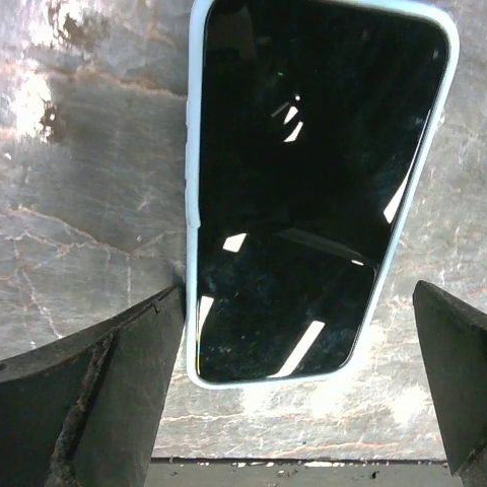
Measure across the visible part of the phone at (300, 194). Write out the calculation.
Real size ~ 8.2 cm
Edges: (185, 194), (413, 194)
Apparent size = 413 - 185 = 228 px
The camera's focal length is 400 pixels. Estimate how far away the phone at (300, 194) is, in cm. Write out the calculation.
Depth = focal length * real size / apparent size = 400 * 8.2 / 228 = 14.4 cm
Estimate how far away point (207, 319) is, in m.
0.156
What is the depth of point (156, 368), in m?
0.122
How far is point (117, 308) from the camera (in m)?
0.147
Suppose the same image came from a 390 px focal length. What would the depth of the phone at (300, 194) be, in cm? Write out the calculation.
Depth = focal length * real size / apparent size = 390 * 8.2 / 228 = 14.0 cm
